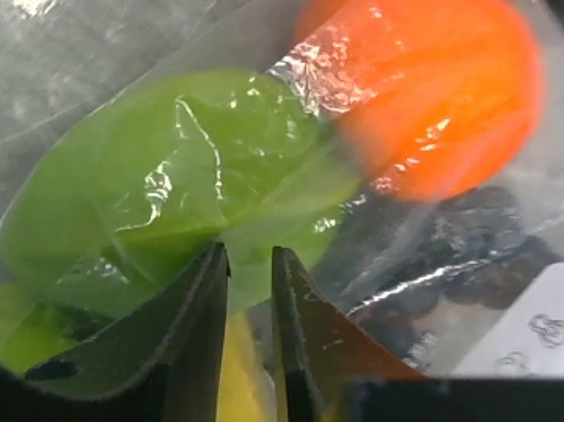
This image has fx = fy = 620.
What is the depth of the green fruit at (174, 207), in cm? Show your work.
Real span ≈ 7.4 cm
Opposite edges: (52, 300), (304, 110)
Span in the image = sqrt((304 - 52)^2 + (300 - 110)^2) = 316 px
Depth = focal length * real span / span in the image = 620 * 7.4 / 316 = 14.5 cm
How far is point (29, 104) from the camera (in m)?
0.172
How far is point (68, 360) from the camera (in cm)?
7.7
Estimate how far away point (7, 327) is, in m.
0.146
